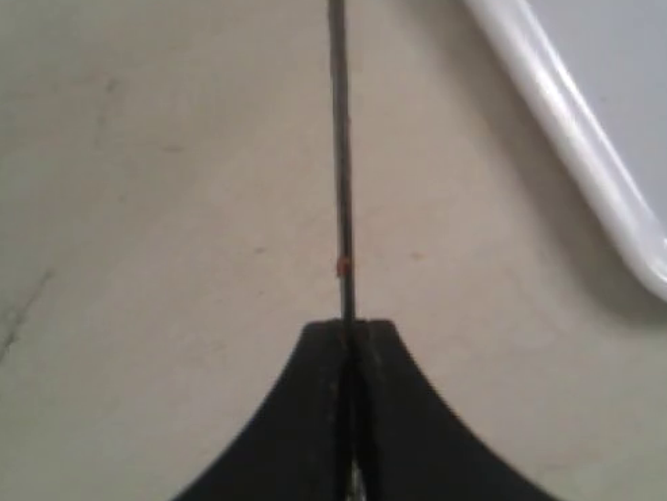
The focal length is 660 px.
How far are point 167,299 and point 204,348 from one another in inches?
0.84

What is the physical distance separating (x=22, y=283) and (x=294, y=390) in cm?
17.7

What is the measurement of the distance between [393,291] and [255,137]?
0.071 meters

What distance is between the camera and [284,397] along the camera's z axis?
0.299ft

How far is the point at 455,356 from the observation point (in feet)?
0.757

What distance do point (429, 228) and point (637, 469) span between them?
10.5 centimetres

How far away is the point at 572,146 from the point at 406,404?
0.506ft

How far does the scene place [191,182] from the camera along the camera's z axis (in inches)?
9.05

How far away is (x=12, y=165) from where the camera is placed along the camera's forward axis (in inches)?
9.16

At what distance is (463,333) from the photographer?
23.0 centimetres

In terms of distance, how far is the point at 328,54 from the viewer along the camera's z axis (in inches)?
8.81

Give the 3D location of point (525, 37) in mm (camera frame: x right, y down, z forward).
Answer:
(64, -70, 215)

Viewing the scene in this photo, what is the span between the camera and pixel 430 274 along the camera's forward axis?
22.9 cm

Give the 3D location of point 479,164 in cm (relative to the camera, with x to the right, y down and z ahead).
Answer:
(5.0, -2.9, 22.5)

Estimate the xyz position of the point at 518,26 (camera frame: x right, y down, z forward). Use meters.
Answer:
(0.061, -0.074, 0.215)

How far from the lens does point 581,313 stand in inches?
8.95

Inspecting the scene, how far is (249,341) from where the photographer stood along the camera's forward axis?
23.4 centimetres

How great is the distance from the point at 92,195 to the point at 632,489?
0.682 ft
